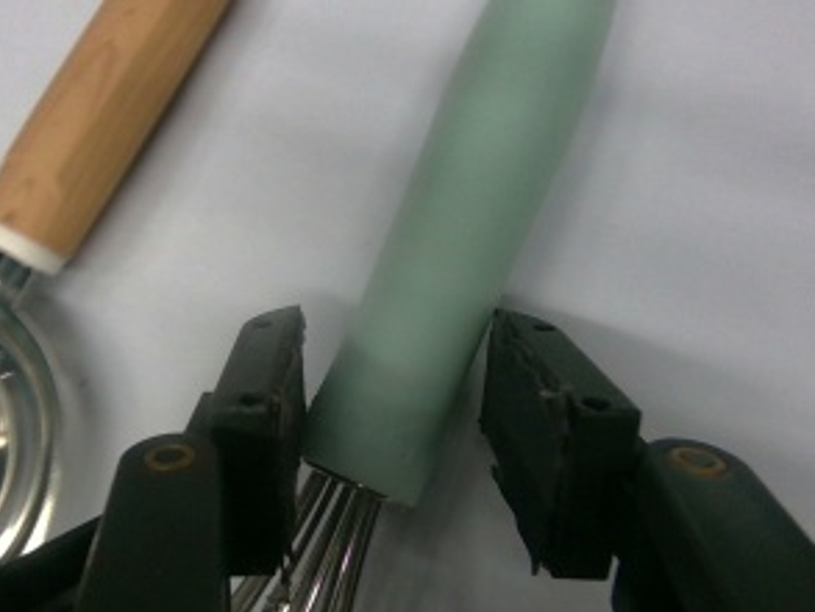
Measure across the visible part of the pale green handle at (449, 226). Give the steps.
Physical size ≈ 2.0 cm
Edge pixels: (404, 208), (517, 255)
Apparent size = √((517 − 404)² + (255 − 208)²) = 122 px
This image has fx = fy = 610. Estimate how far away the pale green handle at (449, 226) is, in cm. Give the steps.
Distance from the camera = focal length × physical size / apparent size = 610 × 2.0 / 122 = 10.0 cm
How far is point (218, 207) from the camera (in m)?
0.131
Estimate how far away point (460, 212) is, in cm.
9.6
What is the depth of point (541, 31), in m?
0.098
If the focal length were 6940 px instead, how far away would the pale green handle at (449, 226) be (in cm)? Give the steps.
Distance from the camera = focal length × physical size / apparent size = 6940 × 2.0 / 122 = 113.8 cm
